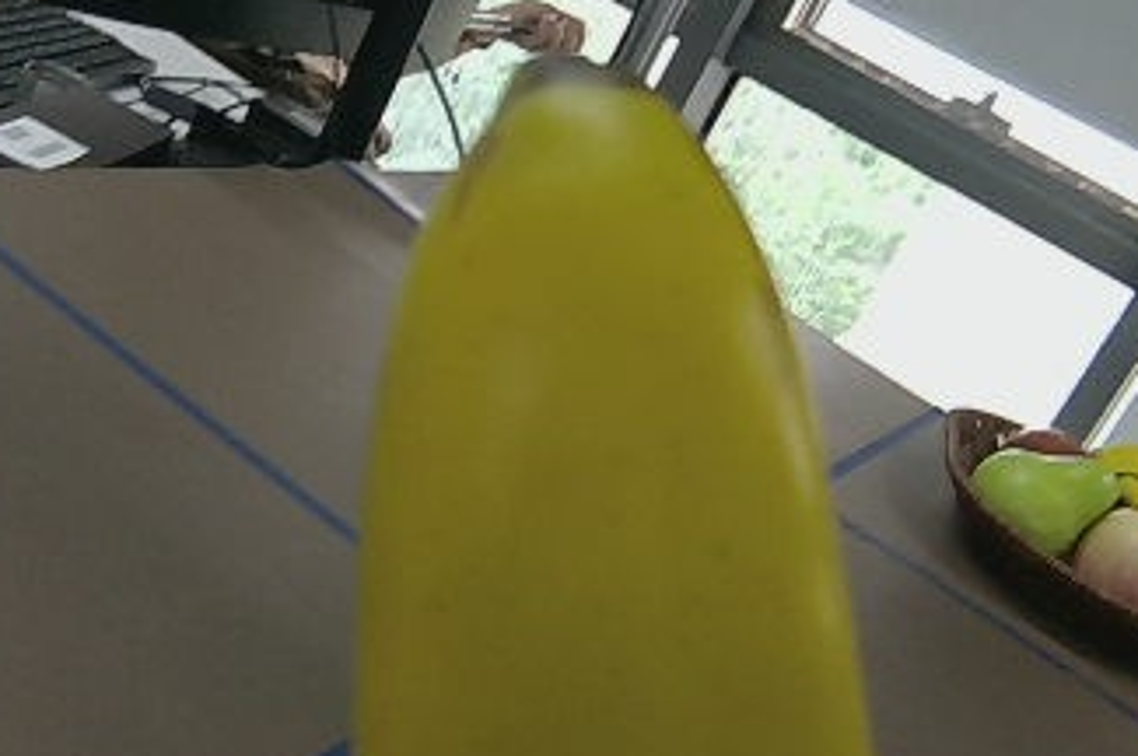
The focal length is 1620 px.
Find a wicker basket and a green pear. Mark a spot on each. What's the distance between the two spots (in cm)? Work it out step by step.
Wicker basket: pixel (1045, 582), depth ≈ 96.8 cm
Green pear: pixel (1045, 495), depth ≈ 101.2 cm
Offset in the image plane ≈ 4.8 cm
Depth offset = 101.2 - 96.8 = 4.4 cm
Total distance = sqrt(offset in the image plane^2 + depth offset^2) = sqrt(4.8^2 + 4.4^2) = 6.5 cm
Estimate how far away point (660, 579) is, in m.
0.120
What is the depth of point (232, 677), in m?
0.547
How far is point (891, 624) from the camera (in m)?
0.845
